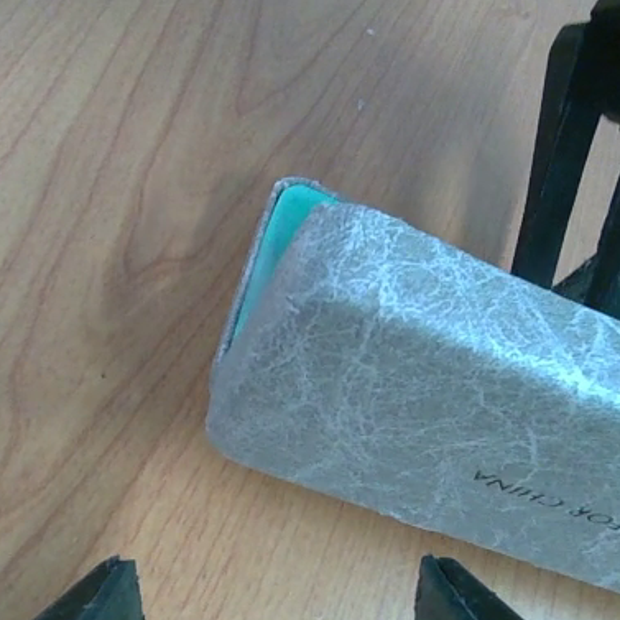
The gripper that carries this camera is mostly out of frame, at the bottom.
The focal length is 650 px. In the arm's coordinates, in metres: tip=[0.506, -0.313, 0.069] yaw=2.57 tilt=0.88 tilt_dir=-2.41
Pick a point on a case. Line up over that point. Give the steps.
Case: at (489, 436)
Where the gripper would land: (201, 613)
Offset right in the picture ≈ 0.031 m
Offset up in the picture ≈ 0.024 m
Picture right, in the arm's axes = (cos(yaw), sin(yaw)) = (cos(2.57), sin(2.57)) = (-0.841, 0.541)
Picture up, in the arm's axes = (-sin(yaw), cos(yaw)) = (-0.541, -0.841)
Move = offset right · picture right + offset up · picture up = 0.031 · (-0.841, 0.541) + 0.024 · (-0.541, -0.841) = (-0.039, -0.003) m
Target = tip + move = (0.506, -0.313) + (-0.039, -0.003) = (0.467, -0.316) m
Distance to move = √((-0.039)² + (-0.003)²) = 0.039 m
Already lined up (within 0.02 m)? 0.039 ≥ 0.02, so no
